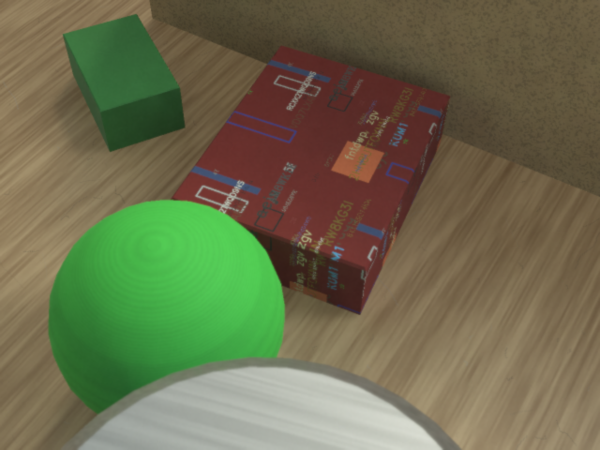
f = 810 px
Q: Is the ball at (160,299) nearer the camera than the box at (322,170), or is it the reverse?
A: the ball
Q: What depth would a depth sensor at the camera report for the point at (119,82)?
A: approximately 29.8 centimetres
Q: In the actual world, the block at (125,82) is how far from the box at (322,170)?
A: approximately 8.6 centimetres
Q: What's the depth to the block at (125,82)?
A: approximately 29.8 centimetres
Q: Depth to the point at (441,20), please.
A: approximately 27.8 centimetres
